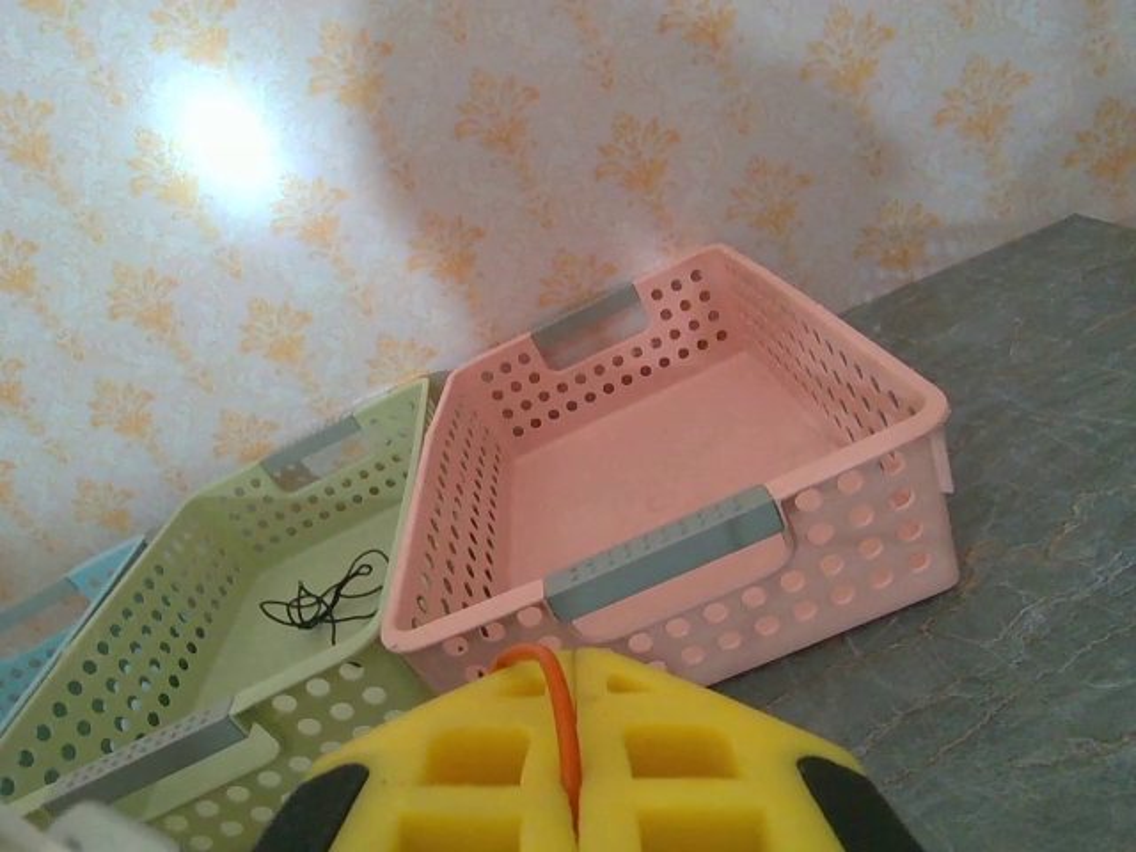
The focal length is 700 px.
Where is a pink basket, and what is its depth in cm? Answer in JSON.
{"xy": [609, 501], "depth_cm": 41.0}
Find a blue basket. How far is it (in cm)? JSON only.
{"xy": [93, 568], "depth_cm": 48.2}
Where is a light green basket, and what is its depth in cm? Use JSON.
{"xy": [226, 702], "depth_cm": 25.5}
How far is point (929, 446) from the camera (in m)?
0.222
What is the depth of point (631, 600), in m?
0.242
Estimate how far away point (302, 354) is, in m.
0.510
